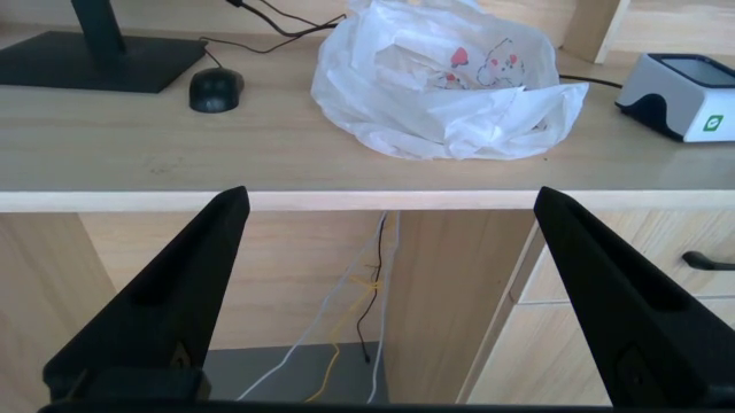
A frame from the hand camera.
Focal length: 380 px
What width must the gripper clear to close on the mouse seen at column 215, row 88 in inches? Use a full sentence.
Measured across, the mouse seen at column 215, row 88 comes to 2.1 inches.
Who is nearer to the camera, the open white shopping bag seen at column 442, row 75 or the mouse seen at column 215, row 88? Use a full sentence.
Between the mouse seen at column 215, row 88 and the open white shopping bag seen at column 442, row 75, the nearer to the camera turns out to be the mouse.
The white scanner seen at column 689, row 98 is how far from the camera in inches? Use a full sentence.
In camera coordinates, the white scanner seen at column 689, row 98 has a depth of 15.4 inches.
